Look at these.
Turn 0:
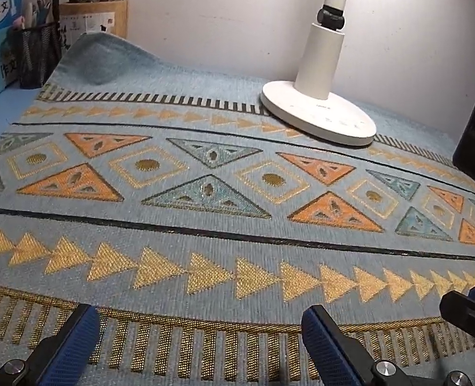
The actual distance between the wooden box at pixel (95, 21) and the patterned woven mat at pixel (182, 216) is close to 27 cm.
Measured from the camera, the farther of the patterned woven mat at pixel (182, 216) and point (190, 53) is point (190, 53).
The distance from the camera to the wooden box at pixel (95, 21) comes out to 27 cm.
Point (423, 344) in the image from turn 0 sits 13 cm from the camera.
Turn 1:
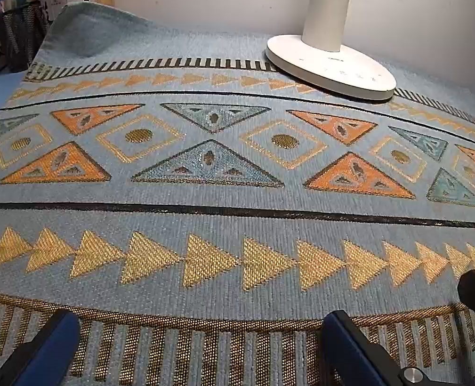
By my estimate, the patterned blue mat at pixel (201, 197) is 15 cm from the camera.
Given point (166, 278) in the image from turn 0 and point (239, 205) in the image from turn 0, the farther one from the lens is point (239, 205) in the image from turn 0.
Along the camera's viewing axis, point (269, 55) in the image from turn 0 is 39 cm out.
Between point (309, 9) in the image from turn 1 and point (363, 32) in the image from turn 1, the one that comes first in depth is point (309, 9) in the image from turn 1.
